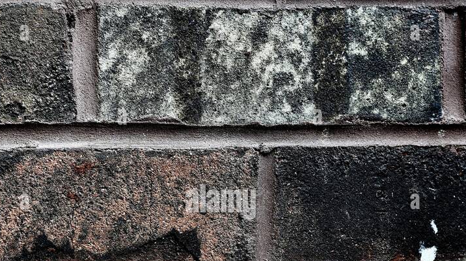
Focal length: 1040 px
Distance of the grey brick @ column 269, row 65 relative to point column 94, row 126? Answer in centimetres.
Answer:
10.8 centimeters
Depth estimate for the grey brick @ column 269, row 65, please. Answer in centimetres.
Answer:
60.2 centimeters
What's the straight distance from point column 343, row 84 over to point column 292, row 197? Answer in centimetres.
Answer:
7.2 centimeters
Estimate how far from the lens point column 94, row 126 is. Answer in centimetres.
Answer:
60.2 centimeters
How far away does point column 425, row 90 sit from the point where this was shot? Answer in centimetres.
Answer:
60.8 centimeters
